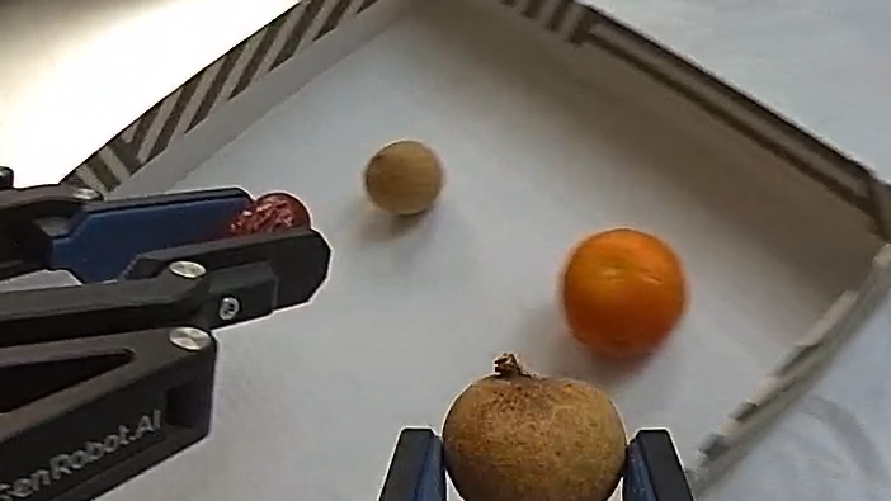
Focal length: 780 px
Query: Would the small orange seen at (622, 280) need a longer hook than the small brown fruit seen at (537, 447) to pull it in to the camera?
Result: yes
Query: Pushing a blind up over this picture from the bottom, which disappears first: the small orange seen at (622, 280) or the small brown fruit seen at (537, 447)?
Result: the small brown fruit
